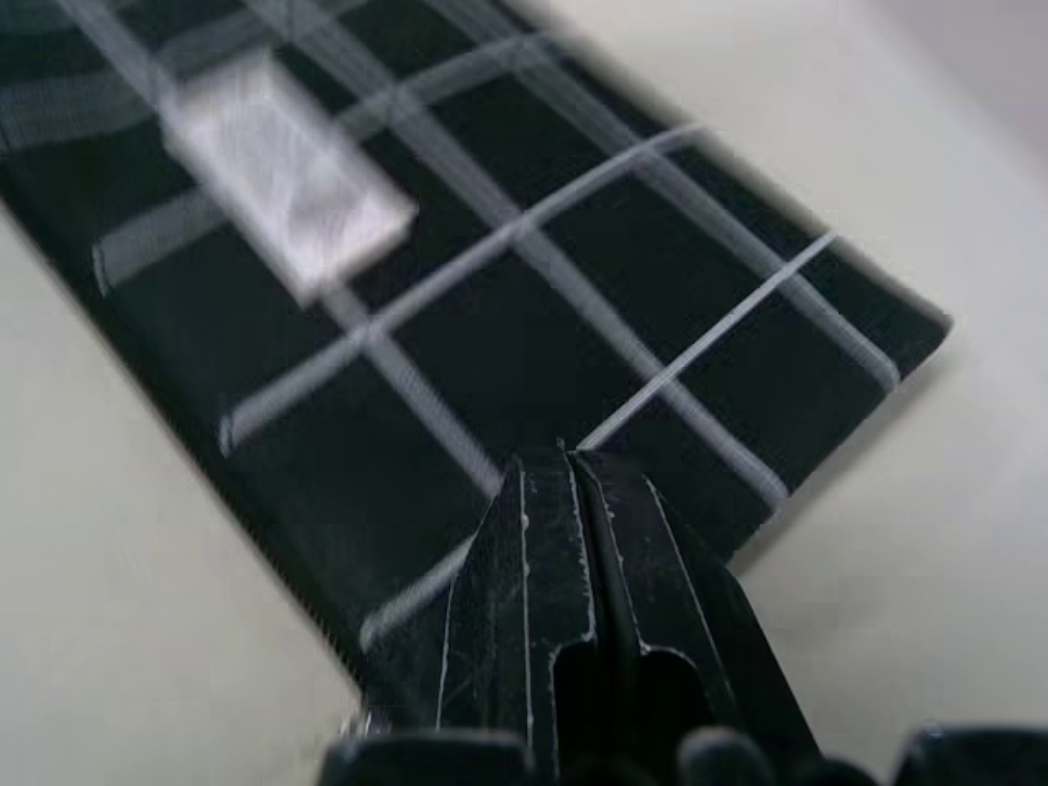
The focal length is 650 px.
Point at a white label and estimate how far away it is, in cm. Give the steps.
Position in the image: (321, 213)
Edge pixels: (231, 216), (336, 127)
Size in the image = √((336 - 231)² + (216 - 127)²) = 138 px
Actual size ≈ 2.8 cm
Depth = focal length × actual size / size in the image = 650 × 2.8 / 138 = 13.2 cm
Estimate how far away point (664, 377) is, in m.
0.119
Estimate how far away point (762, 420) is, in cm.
11.8
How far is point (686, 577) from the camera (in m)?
0.066
